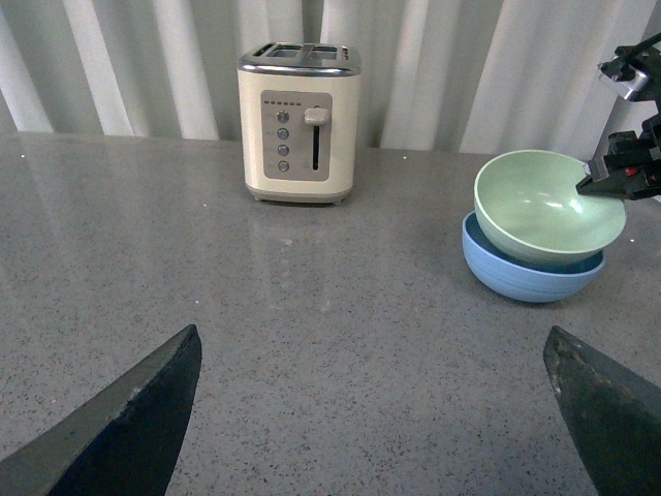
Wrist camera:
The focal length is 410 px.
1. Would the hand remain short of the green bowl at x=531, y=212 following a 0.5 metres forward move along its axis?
no
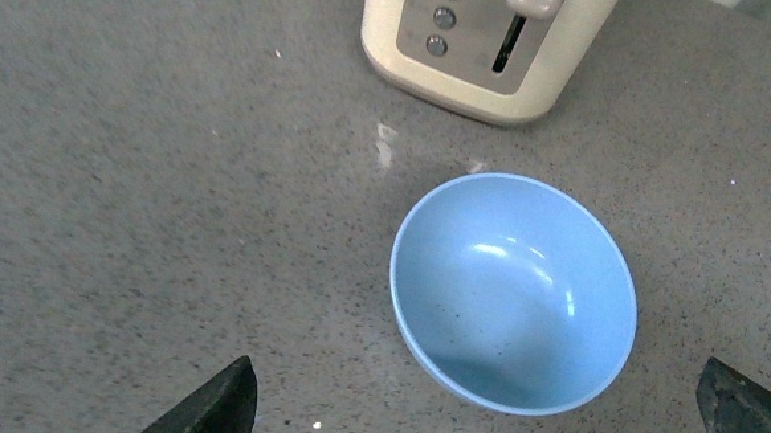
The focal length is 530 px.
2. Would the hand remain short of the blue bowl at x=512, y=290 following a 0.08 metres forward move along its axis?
yes
